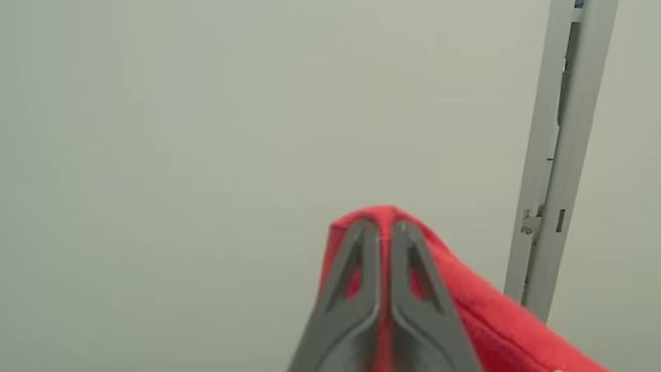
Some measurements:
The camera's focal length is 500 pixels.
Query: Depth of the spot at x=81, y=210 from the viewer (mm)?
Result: 674
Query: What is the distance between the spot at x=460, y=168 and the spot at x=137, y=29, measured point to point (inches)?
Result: 17.0
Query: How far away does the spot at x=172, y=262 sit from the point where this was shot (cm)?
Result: 69.9
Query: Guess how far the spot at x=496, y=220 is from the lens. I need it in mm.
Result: 681
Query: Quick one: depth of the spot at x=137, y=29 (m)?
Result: 0.607
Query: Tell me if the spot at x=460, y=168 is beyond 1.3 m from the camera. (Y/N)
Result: N
